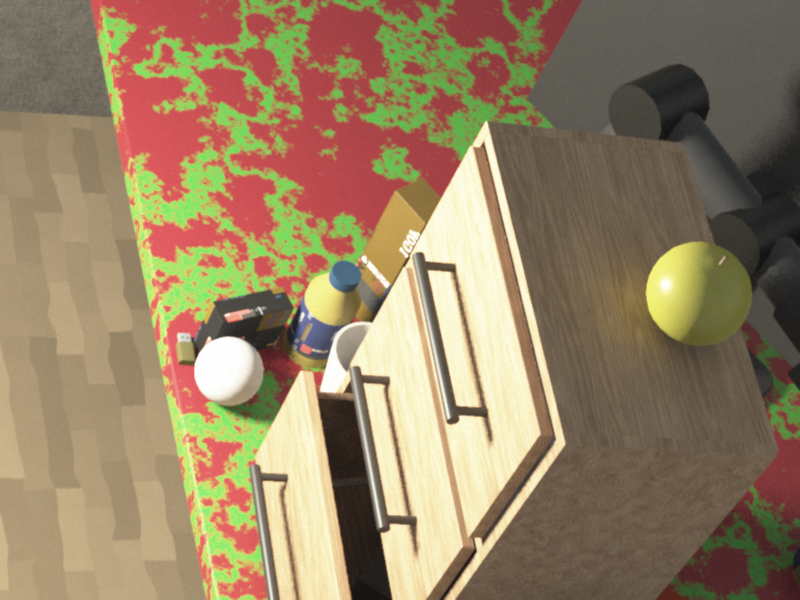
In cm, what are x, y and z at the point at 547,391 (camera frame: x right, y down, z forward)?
(11.0, 6.8, 164.1)

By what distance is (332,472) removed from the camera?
83.98 inches

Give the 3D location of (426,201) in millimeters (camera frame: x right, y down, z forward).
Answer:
(26, -97, 2166)

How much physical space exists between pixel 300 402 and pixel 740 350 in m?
0.454

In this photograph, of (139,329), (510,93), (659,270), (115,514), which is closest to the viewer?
(659,270)

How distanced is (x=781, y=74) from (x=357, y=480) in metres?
0.572

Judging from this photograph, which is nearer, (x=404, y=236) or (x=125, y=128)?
(x=404, y=236)

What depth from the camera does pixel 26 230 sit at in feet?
11.264

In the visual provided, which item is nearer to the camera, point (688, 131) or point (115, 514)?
point (688, 131)

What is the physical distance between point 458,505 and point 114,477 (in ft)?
4.994

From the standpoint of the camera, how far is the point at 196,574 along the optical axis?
124.31 inches

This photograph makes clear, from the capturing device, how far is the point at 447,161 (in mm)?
2468

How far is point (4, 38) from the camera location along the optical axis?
3429 mm

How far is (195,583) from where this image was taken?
3.148 meters

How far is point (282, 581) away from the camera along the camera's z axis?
201.0 cm

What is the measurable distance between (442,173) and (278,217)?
0.222 m

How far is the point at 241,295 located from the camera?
2157 millimetres
